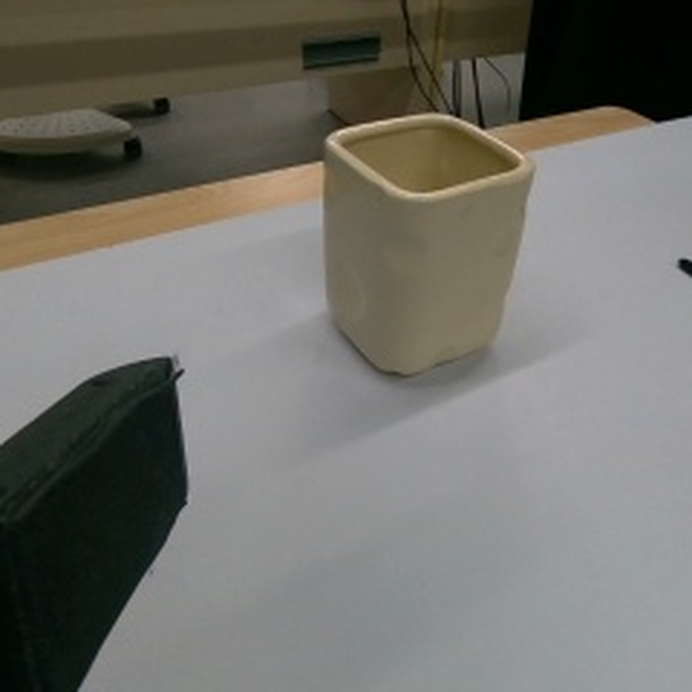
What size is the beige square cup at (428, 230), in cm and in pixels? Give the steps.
Physical size ~ 13.1 cm
Opposite edges: (428, 116), (428, 367)
Apparent size = 367 - 116 = 251 px
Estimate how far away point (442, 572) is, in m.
0.248
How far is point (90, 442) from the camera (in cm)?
6.9
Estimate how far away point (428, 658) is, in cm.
22.2
